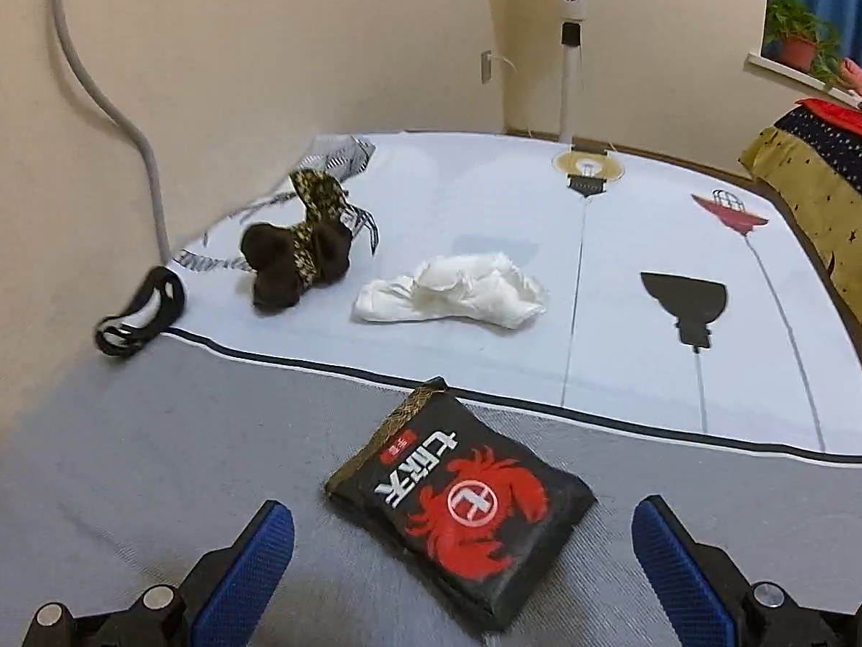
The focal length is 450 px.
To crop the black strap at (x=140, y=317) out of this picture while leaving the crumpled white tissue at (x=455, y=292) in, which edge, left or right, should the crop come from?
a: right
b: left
b
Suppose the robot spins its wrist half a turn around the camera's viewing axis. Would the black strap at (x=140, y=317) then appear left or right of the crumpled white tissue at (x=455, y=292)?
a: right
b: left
a
